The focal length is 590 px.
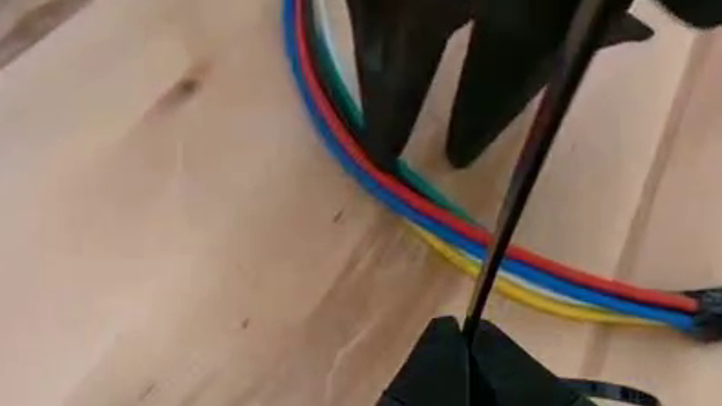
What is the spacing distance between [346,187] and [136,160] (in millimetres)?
72

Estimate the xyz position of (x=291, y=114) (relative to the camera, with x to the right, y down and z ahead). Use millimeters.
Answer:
(-26, -33, 231)

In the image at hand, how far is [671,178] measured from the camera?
10.08 inches

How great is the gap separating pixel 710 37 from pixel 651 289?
0.584 ft

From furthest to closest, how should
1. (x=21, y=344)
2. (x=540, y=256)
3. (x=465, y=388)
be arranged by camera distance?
(x=540, y=256) > (x=21, y=344) > (x=465, y=388)

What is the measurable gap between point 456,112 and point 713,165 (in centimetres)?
13.7

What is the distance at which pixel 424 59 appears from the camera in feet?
0.584

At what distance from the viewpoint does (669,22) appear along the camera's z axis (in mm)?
309

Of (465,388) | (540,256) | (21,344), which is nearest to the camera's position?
(465,388)

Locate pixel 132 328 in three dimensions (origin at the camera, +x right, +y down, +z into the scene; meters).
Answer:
(-0.067, 0.037, 0.178)

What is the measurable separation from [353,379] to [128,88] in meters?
0.131

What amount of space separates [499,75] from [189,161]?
113 mm

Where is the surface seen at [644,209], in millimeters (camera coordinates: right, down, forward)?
(121, 3, 244)

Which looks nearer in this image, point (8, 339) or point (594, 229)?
point (8, 339)

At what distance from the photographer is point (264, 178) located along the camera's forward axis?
214 millimetres

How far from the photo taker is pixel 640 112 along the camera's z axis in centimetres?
27.2

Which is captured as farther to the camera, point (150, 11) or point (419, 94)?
point (150, 11)

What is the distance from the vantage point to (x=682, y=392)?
0.668ft

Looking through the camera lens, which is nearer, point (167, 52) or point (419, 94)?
point (419, 94)

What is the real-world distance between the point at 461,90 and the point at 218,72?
0.303 ft

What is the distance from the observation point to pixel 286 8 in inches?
10.05

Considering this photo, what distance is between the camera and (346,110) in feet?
0.758

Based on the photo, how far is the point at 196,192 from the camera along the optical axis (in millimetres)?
206
